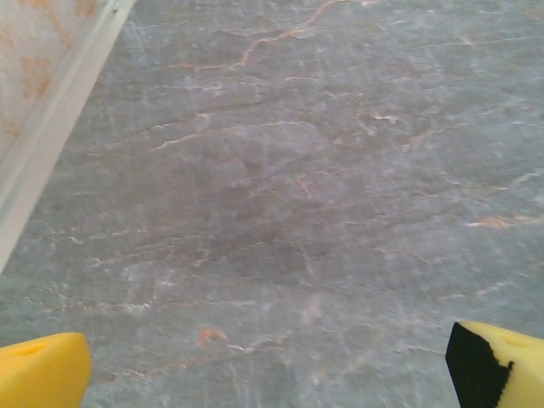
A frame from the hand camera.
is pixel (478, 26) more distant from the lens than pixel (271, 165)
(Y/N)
Y.
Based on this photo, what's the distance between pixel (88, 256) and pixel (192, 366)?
12.2 centimetres.
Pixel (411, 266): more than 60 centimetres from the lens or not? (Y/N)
N.
